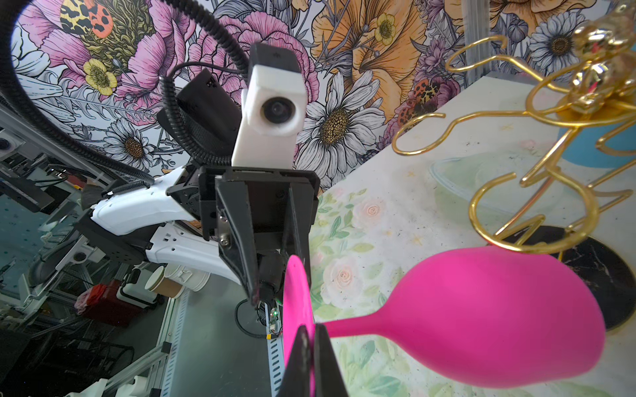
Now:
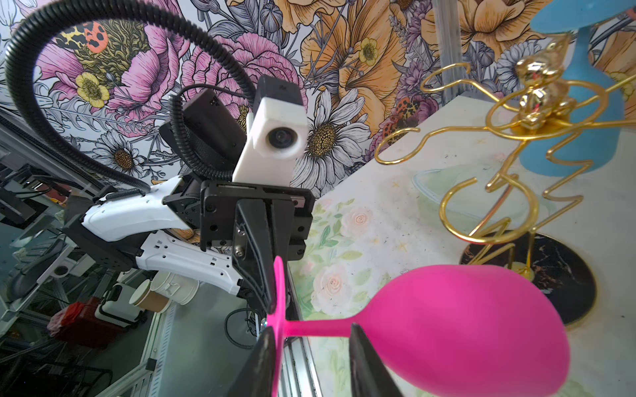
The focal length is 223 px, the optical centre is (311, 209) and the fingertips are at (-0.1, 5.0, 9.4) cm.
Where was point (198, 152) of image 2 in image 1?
[195, 136]
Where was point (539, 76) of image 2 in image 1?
[602, 48]
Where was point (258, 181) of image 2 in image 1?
[257, 164]
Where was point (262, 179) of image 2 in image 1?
[262, 162]
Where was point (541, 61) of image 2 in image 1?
[606, 28]
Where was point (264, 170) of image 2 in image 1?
[262, 150]
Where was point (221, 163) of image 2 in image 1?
[220, 148]
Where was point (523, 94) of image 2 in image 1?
[578, 71]
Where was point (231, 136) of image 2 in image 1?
[230, 120]
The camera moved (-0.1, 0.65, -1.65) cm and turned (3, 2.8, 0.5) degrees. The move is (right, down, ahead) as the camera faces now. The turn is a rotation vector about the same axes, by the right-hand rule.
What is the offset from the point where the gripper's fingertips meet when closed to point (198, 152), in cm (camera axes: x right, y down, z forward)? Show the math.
Match in image 1: (195, 136)
Lens distortion: small, but non-square pixels can throw off triangulation
Depth ≈ 22.7 cm
Right of the camera ≈ -11.6 cm
Down from the camera ≈ -5.5 cm
From the fingertips = (right, down, depth) - fingertips = (-11.6, -5.5, 22.7) - (-0.1, 5.0, 9.4) = (-11.5, -10.5, 13.3) cm
Between the fingers? no
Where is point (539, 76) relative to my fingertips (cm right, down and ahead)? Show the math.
Match in image 1: (602, 48)
Lens distortion: small
With the camera's turn undone = (602, 48) rotated by (-3, -2.8, -0.5) degrees = (564, 71)
Disparity in x = 564 - 539 = 25 px
Pixels from centre = 564 - 311 = 253 px
Depth = (focal length · move right - pixels from centre · move ahead) / disparity = (223 · (-0.1) - 253 · (-1.65)) / 25 = (-22.3 - (-417.45)) / 25 = 395.15 / 25 = 15.8 cm
Right of the camera ≈ 16.1 cm
Down from the camera ≈ -8.9 cm
From the fingertips = (right, down, depth) - fingertips = (16.1, -8.9, 15.8) - (-0.1, 5.0, 9.4) = (16.2, -13.9, 6.4) cm
Between the fingers? no
